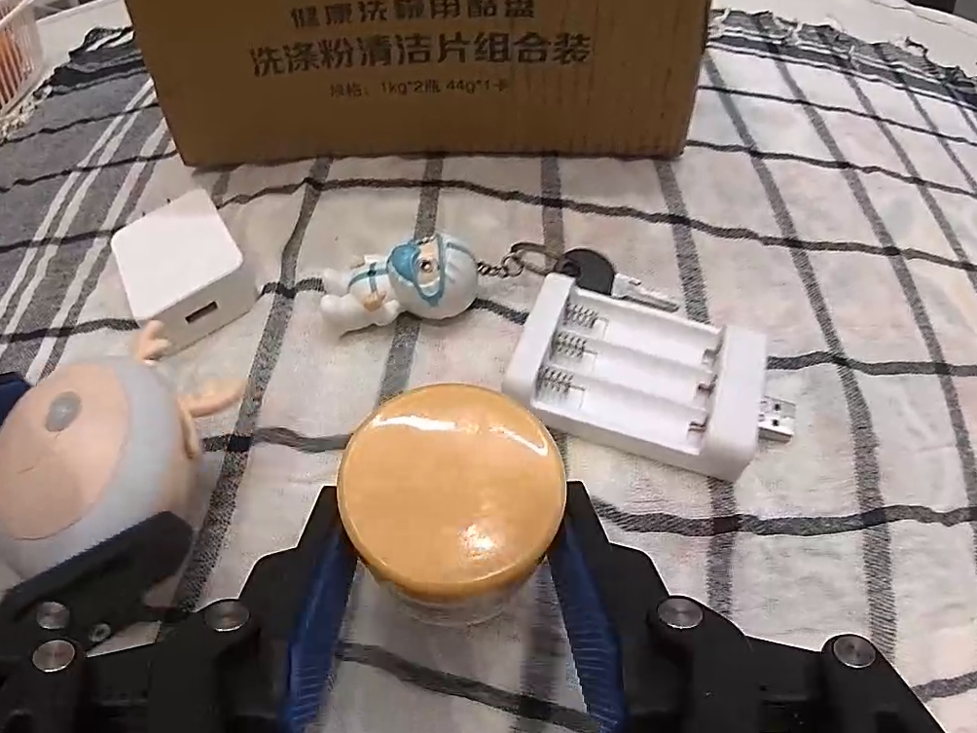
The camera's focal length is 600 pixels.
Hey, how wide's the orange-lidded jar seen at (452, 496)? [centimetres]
I'd put it at 4.1 cm.
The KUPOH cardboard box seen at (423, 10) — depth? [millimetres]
It's roughly 194 mm from the lens.
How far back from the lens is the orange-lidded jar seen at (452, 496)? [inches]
It's 3.9 in away.
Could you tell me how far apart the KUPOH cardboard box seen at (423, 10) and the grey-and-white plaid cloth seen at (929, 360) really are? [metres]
About 0.231 m.
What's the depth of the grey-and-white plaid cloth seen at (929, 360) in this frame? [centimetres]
Maybe 17.4 cm.
